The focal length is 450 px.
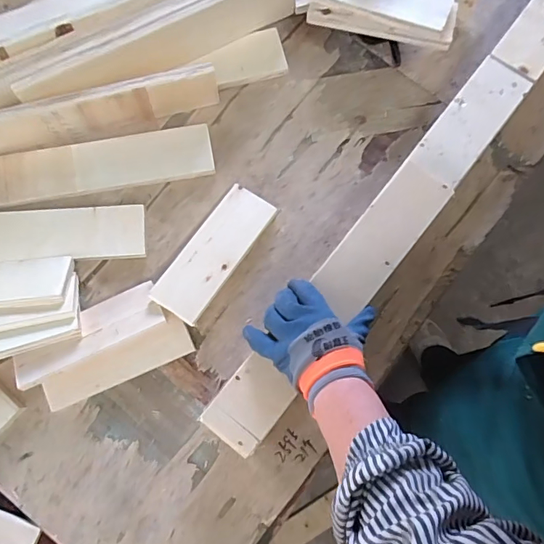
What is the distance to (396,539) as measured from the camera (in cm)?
28.2

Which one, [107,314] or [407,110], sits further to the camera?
[407,110]

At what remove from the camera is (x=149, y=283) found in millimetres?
593

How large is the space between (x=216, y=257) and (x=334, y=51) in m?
0.370

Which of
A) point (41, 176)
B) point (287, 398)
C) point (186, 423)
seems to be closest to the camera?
point (287, 398)

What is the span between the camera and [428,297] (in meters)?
0.614

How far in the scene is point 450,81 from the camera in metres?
0.698

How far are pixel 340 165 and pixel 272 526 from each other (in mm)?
497

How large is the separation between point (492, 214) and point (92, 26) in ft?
1.932

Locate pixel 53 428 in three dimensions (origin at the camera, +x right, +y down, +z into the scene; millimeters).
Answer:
(-280, 201, 555)

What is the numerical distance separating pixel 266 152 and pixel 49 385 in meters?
0.429

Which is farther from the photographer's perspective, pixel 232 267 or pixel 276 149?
pixel 276 149

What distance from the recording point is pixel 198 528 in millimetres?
528

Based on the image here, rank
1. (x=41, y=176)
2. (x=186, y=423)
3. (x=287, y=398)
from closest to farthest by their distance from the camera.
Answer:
(x=287, y=398), (x=186, y=423), (x=41, y=176)

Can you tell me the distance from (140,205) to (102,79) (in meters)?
0.174

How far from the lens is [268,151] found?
664 millimetres

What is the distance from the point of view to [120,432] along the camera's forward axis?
55.6cm

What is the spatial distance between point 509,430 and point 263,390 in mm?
270

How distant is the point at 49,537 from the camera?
20.48 inches

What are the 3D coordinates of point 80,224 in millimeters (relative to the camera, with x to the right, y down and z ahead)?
(-259, -62, 613)

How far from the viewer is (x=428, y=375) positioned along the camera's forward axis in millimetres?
1117

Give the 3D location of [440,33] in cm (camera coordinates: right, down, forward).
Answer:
(22.3, -31.4, 63.3)

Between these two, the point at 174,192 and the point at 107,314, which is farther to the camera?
the point at 174,192
